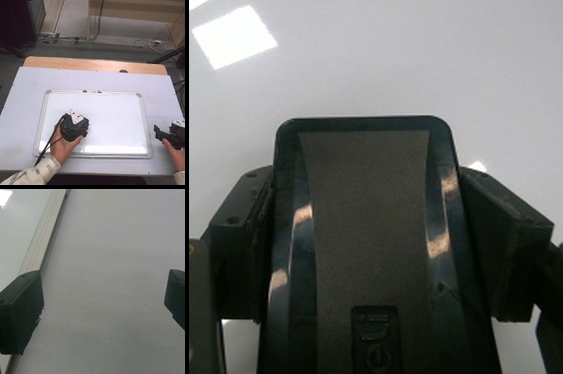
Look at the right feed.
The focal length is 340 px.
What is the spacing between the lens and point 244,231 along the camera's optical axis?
0.067 m

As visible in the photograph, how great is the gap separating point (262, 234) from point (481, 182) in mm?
57

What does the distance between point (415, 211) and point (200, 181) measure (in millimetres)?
82

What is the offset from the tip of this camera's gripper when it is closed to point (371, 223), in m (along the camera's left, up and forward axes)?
(-0.005, -0.007, -0.026)

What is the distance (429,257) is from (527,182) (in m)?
0.070

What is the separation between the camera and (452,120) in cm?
14.6

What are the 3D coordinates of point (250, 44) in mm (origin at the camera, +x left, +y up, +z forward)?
(60, 68, 154)

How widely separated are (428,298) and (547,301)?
2.3 centimetres

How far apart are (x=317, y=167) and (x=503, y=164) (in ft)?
0.259

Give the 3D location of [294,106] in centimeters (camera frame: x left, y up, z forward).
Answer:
(3.5, 3.4, 14.1)

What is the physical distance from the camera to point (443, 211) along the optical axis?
9.0 centimetres

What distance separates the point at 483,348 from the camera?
0.244ft

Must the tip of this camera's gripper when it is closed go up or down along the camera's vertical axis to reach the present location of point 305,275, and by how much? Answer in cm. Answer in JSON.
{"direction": "down", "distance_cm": 1.8}

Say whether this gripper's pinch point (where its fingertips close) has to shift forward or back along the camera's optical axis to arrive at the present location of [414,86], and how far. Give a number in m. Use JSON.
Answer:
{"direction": "forward", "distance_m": 0.042}

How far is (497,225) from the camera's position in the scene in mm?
82

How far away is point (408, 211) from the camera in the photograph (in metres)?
0.088

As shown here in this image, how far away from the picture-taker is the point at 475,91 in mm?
156

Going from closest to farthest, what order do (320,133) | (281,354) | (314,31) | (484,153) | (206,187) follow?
(281,354), (320,133), (206,187), (484,153), (314,31)

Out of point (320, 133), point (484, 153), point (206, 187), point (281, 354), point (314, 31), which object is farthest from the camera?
point (314, 31)

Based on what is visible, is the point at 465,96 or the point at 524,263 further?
the point at 465,96

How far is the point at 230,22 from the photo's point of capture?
15.8cm

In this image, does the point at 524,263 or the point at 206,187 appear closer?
the point at 524,263

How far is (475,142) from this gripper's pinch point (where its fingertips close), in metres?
0.057

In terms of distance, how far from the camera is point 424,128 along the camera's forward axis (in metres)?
0.102

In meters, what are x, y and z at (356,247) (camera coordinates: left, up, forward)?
(0.005, -0.014, 0.082)

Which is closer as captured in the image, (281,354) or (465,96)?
(281,354)
